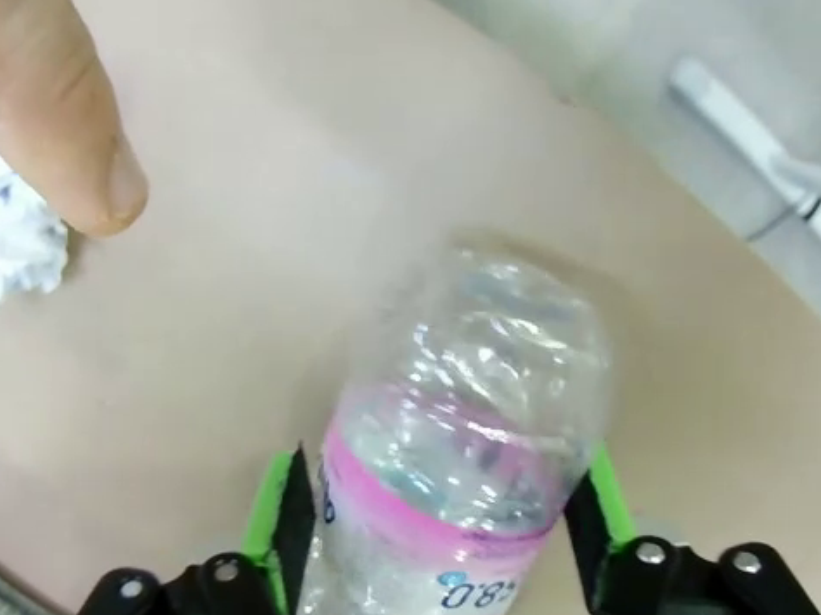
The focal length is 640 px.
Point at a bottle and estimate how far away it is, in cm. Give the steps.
Position in the image: (466, 432)
Edges: (328, 432), (546, 534)
Size in pixels = √((546 - 328)² + (534 - 432)²) = 241 px
Physical size ≈ 5.1 cm
Distance from the camera = focal length · physical size / size in pixels = 640 · 5.1 / 241 = 13.5 cm
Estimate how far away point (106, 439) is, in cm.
18.3
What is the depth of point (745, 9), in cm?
87.4
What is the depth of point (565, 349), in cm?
13.1
